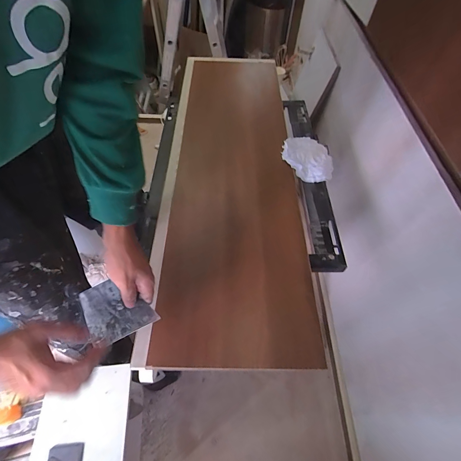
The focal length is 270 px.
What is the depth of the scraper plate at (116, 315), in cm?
44.4
